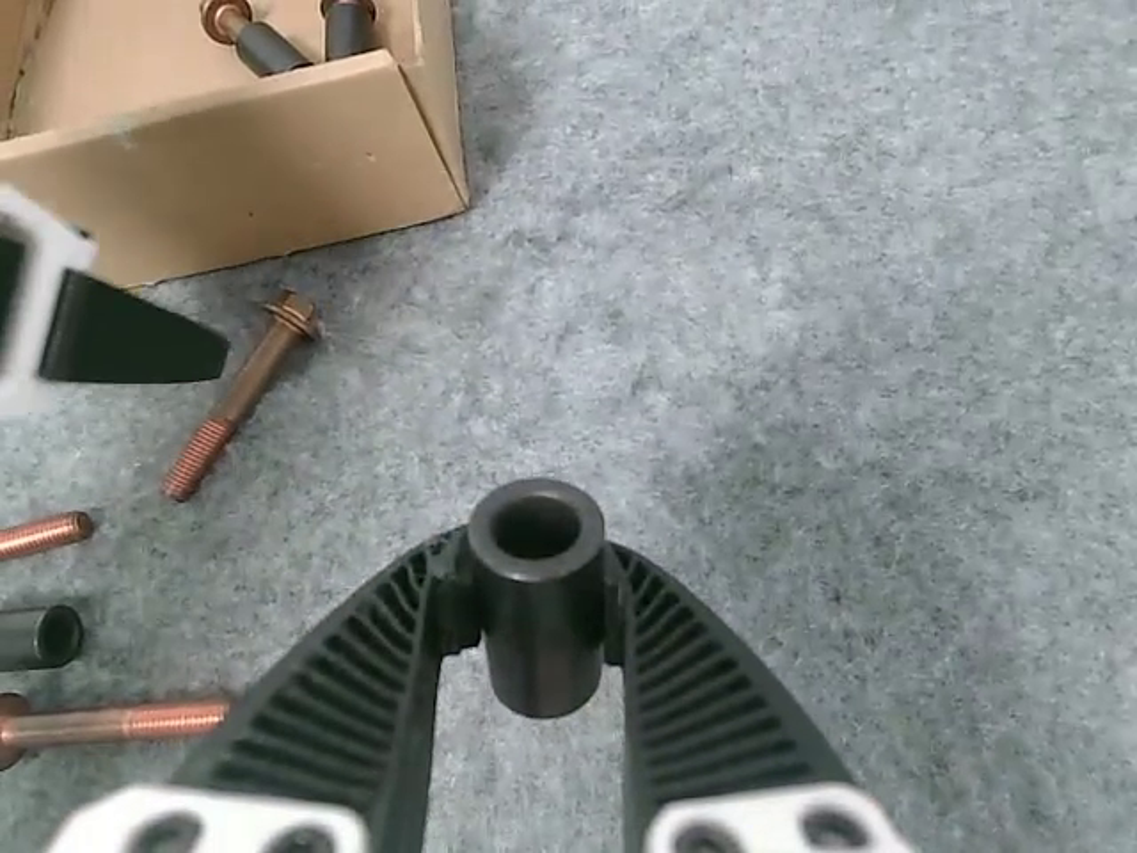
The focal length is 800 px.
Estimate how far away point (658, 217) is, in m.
0.269
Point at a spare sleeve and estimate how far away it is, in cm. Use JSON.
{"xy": [38, 635], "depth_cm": 22.6}
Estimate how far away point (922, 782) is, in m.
0.195
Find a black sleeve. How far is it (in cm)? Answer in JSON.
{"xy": [533, 649], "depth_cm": 12.0}
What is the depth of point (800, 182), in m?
0.266
